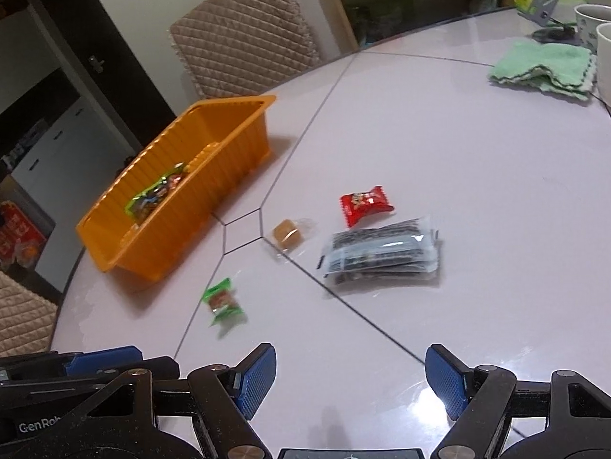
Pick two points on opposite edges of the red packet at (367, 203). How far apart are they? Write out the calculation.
True span: about 4.0 cm
Edges: (342, 213), (386, 196)
Apparent span = sqrt((386 - 342)^2 + (213 - 196)^2) = 47 px
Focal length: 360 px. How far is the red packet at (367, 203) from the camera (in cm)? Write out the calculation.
Depth = focal length * true span / apparent span = 360 * 4.0 / 47 = 30.6 cm
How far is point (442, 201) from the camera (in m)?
0.29
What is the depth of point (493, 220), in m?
0.26
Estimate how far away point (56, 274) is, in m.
1.69
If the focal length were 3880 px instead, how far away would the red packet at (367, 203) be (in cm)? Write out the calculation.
Depth = focal length * true span / apparent span = 3880 * 4.0 / 47 = 330.2 cm
